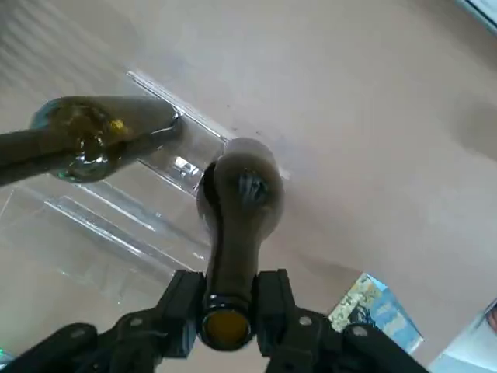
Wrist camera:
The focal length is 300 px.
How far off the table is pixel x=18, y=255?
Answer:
0.0 cm
